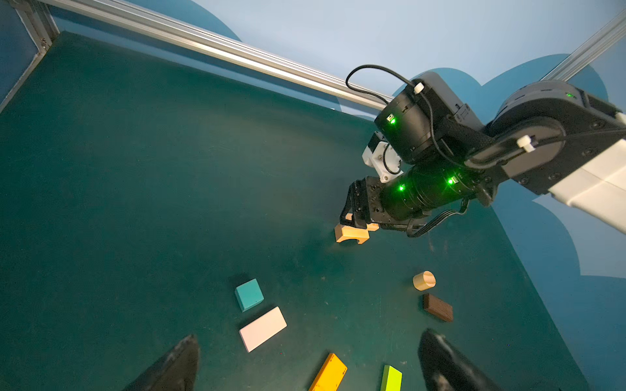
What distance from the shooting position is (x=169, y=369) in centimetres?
7.1

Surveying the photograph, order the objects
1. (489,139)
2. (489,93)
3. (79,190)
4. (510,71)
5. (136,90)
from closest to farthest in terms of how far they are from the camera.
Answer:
(489,139) → (79,190) → (136,90) → (510,71) → (489,93)

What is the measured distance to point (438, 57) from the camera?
1.813 feet

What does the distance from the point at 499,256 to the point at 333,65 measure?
647 millimetres

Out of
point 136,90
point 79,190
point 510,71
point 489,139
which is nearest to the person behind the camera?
point 489,139

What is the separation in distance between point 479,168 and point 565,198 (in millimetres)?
62

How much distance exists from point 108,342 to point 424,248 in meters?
0.565

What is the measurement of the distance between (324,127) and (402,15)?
26.5 centimetres

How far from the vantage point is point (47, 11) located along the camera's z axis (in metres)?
0.385

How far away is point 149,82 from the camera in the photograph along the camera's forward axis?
425 millimetres

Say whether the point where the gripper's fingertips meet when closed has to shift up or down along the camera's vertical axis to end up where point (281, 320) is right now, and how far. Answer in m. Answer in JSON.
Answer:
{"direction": "down", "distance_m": 0.089}

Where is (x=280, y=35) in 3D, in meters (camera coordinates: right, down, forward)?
(-0.059, -0.362, 0.470)

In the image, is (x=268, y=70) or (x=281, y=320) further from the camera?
(x=268, y=70)

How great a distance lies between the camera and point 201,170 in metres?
0.384

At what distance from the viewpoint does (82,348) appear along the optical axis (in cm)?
24.0

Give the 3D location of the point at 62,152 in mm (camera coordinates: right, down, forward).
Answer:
(-357, -87, 318)

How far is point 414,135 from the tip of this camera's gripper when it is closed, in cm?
20.3

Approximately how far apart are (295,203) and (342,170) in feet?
0.518

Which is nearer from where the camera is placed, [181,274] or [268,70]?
[181,274]

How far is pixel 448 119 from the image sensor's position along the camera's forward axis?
19.4 centimetres

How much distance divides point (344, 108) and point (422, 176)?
455mm

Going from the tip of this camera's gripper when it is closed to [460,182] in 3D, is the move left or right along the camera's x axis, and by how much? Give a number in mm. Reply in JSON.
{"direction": "right", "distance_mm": 146}

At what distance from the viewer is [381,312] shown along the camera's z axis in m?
0.393

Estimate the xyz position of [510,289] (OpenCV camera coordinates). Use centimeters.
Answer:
(51.3, 17.3, 55.3)

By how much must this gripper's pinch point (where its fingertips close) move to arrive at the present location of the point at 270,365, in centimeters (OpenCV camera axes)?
(-5.0, 13.8, 20.4)

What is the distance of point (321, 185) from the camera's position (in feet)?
1.549

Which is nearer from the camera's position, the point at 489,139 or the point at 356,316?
the point at 489,139
